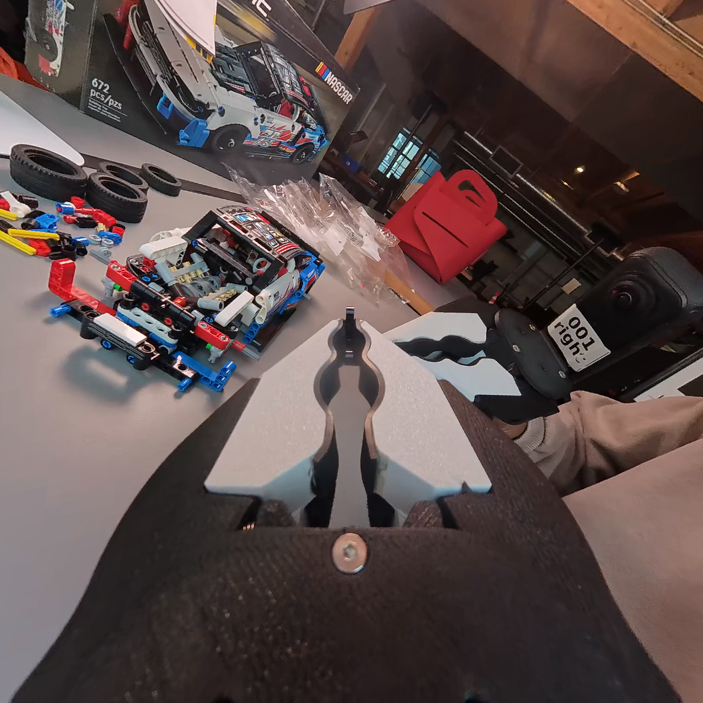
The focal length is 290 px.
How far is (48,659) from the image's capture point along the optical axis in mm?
43

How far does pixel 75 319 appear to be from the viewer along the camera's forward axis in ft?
0.591

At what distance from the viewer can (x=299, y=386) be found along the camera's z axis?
92 mm

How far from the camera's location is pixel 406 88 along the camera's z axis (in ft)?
14.116

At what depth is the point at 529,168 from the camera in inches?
183.72

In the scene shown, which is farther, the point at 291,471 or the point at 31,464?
the point at 31,464

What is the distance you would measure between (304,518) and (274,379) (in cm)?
12.2

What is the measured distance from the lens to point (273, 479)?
66mm

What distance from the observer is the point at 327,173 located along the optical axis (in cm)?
292.1

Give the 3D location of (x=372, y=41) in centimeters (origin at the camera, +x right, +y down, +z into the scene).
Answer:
(26.8, -388.7, 369.4)

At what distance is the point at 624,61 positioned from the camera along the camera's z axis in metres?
2.717

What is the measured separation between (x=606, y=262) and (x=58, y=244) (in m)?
6.446

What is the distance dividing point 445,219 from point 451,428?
1011 mm

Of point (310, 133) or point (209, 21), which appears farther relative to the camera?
point (310, 133)

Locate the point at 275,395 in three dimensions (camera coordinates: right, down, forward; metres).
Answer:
(-0.023, 0.013, 0.089)

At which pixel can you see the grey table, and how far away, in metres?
(76, 437), 0.139 metres

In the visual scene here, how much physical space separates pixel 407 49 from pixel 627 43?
2481mm
